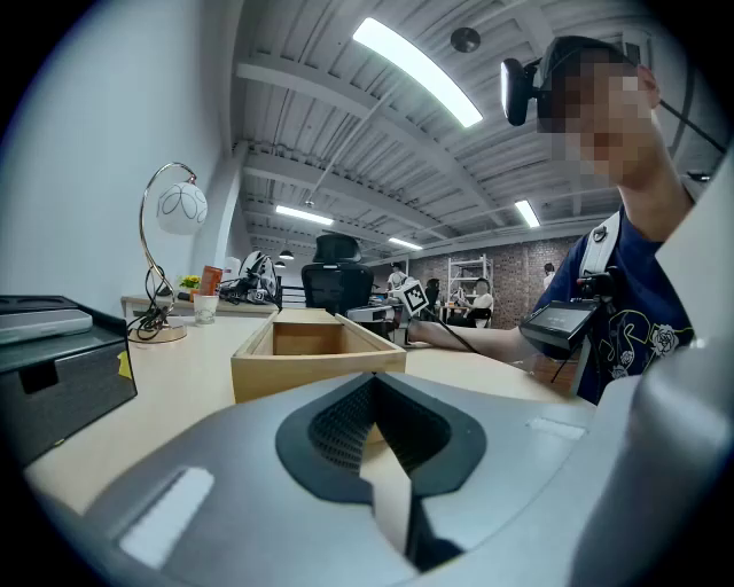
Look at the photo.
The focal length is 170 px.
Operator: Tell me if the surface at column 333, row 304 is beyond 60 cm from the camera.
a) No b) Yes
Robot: b
